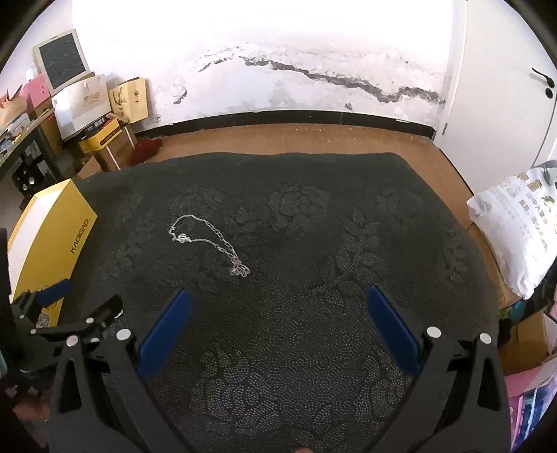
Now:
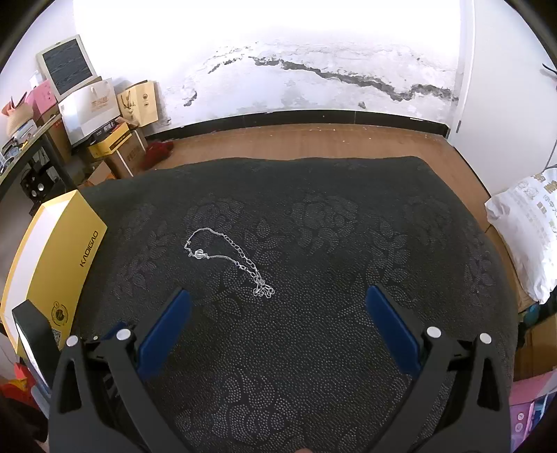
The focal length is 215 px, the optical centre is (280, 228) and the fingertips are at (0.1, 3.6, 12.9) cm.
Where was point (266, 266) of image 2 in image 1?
[243, 248]
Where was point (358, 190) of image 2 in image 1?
[333, 182]
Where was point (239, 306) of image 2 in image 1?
[217, 284]
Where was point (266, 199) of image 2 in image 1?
[246, 189]
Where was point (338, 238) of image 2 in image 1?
[311, 223]
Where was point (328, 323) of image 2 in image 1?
[299, 301]
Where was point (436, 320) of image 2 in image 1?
[406, 302]
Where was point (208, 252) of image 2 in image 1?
[191, 236]
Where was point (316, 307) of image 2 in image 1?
[289, 285]
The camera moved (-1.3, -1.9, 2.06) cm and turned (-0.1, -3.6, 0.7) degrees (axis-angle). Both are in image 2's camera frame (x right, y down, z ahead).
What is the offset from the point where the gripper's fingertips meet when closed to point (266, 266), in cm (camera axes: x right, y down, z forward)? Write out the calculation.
In image 1: (243, 248)
Lens distortion: small
Without the rotation = (243, 248) rotated by (0.1, 3.6, -0.7) degrees = (257, 248)
Shift in y = 248 - 266 = -18 px
Pixels from centre = 248 - 228 = 20 px
Depth = (focal length * move down - pixels from centre * move ahead) / shift = (215 * (-1.9) - 20 * 2.06) / (-18) = (-408.5 - 41.2) / (-18) = -449.7 / (-18) = 25.0 cm
Right of the camera = (x - centre x) * depth / focal length = (266 - 280) * 25.0 / 215 = -1.6 cm
Down from the camera = (y - centre y) * depth / focal length = (266 - 228) * 25.0 / 215 = 4.4 cm
Offset = (right, down, depth) - fingertips = (-1.6, 4.4, 25.0) - (0.1, 3.6, 12.9) = (-1.7, 0.8, 12.1) cm
Would closing now pinch that exact spot? no
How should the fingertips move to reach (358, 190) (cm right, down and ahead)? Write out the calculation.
In image 1: (333, 182)
Lens distortion: too large to triangulate
Estimated depth ≈ 30.7 cm
Right of the camera ≈ 11.9 cm
Down from the camera ≈ -5.7 cm
Offset = (right, down, depth) - fingertips = (11.9, -5.7, 30.7) - (0.1, 3.6, 12.9) = (11.8, -9.3, 17.8) cm
Would closing now pinch that exact spot? no
